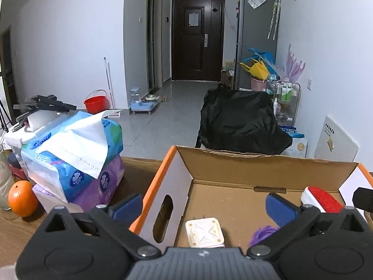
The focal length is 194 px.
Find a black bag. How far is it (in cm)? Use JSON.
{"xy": [241, 124], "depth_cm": 129.7}
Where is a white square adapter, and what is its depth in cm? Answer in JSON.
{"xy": [204, 233], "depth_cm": 20.3}
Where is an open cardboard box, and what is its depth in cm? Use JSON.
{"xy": [272, 166], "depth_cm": 28.9}
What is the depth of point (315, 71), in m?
1.281
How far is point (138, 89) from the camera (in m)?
2.580
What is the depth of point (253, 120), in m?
1.283
